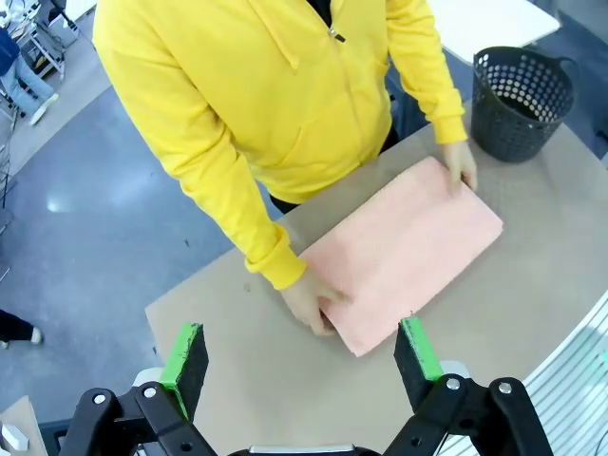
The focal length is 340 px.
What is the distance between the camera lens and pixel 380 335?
60.7 cm

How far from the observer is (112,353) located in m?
1.69

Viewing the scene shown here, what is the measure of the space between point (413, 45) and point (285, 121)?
0.29 metres

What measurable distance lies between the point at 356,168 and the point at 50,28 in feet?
15.58

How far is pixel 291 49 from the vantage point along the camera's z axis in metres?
0.45

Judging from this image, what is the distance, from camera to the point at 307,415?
2.007 feet

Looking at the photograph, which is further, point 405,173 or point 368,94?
point 405,173

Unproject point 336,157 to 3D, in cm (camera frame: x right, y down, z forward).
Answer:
(7.0, -16.0, 70.8)

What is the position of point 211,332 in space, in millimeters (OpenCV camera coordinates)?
(-200, 217, 714)

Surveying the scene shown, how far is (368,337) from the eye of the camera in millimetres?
611

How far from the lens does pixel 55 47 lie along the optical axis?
3132 millimetres

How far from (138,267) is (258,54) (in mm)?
1756

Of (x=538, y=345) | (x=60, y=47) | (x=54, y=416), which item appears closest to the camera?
(x=538, y=345)

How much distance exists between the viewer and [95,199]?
2162mm

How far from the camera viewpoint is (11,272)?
2.13m

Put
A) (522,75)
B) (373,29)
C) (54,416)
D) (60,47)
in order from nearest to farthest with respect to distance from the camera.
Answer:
(373,29) < (522,75) < (54,416) < (60,47)

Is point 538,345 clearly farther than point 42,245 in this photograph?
No

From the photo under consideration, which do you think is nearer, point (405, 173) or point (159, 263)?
point (405, 173)

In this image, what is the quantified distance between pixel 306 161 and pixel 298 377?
0.43 meters

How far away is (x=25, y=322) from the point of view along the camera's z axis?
1757 mm

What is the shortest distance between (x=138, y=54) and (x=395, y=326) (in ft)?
1.98

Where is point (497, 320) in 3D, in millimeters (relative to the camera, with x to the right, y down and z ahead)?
(389, 174, 601)

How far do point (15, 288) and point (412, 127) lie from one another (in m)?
3.03
